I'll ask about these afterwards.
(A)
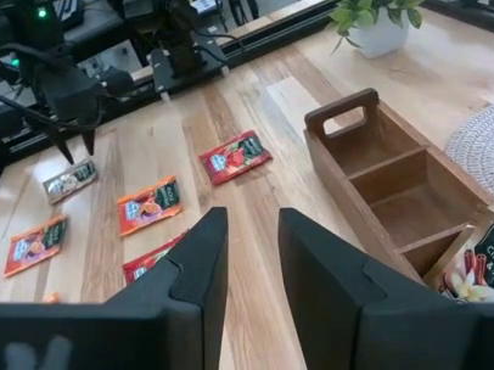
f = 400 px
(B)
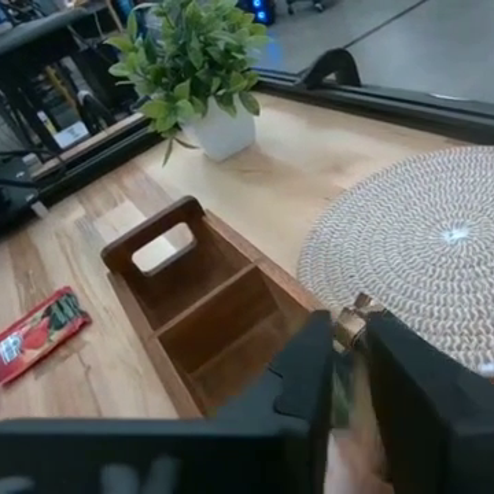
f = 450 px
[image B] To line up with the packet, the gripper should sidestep left.
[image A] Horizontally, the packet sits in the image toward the left.
